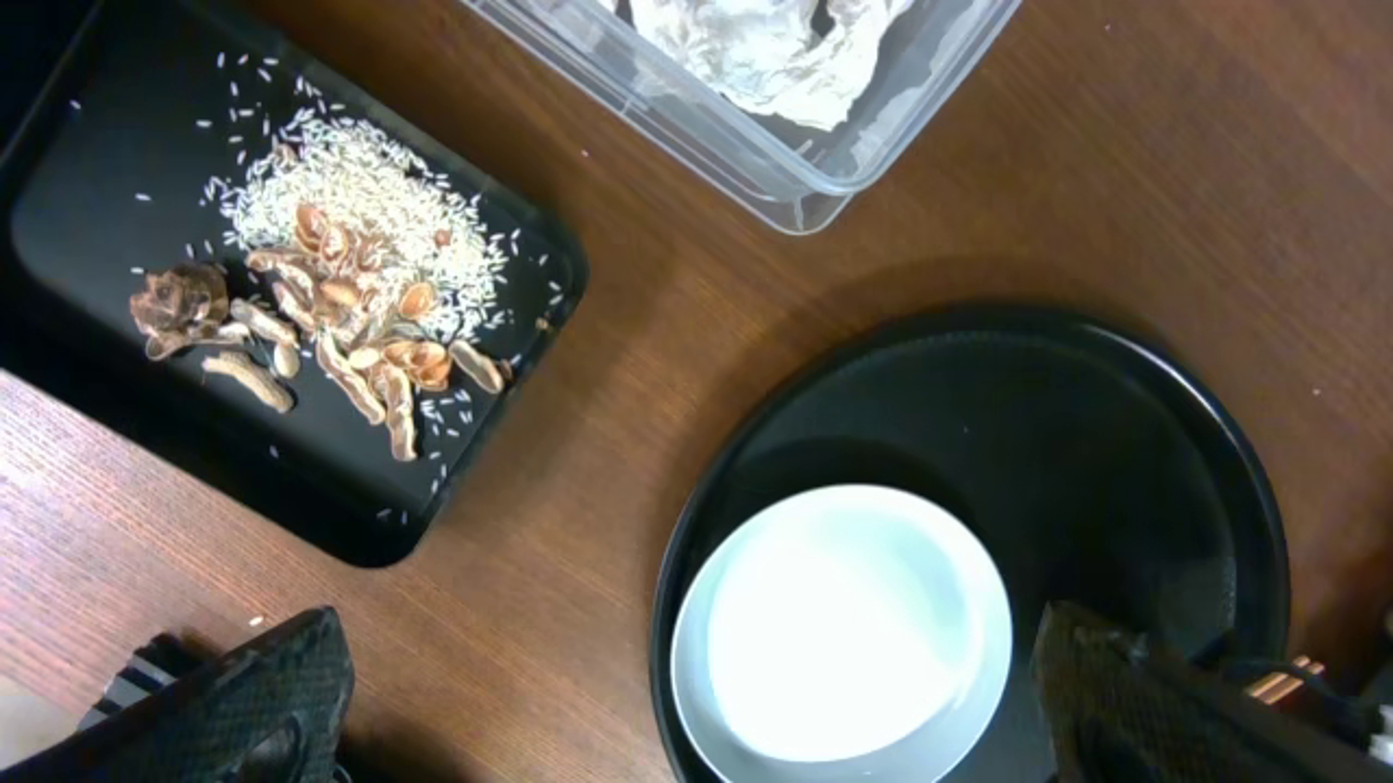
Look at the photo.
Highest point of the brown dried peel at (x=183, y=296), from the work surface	0.7 in.
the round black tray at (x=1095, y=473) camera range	15.7 in.
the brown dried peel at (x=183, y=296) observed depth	12.8 in.
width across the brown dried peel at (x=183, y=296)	1.1 in.
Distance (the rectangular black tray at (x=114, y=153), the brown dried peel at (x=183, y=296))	3.0 in.
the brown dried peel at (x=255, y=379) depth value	13.4 in.
